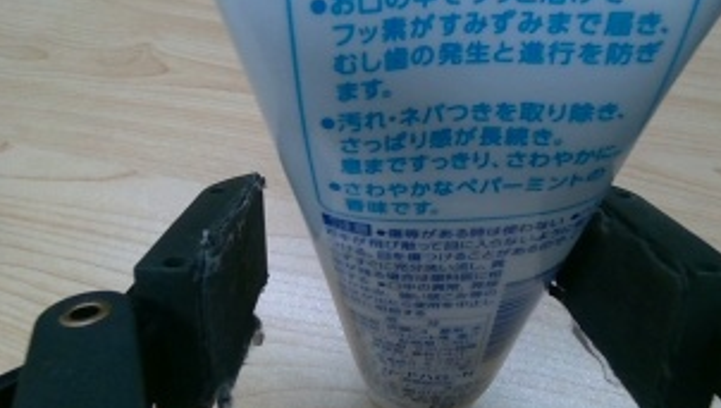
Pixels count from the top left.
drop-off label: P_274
Q: what depth is the white plastic toothpaste tube at <452, 149> at
I need it in centimeters.
A: About 5.1 centimeters
Q: distance the spot at <70, 390> and the white plastic toothpaste tube at <452, 149>
I need it in centimeters.
A: About 4.7 centimeters
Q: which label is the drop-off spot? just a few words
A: P_274
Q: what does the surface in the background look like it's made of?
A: It looks like light-coloured wood or a wood-grain laminate.
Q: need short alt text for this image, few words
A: Tube with Japanese text between gripper jaws
Q: I'd like the distance from the camera to the spot at <46, 153>. I need it in centimeters.
A: About 22.6 centimeters
Q: Give the 3D distance separating the spot at <153, 1> and the spot at <638, 249>. I need it in centimeters.
A: About 28.9 centimeters
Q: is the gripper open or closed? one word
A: Open
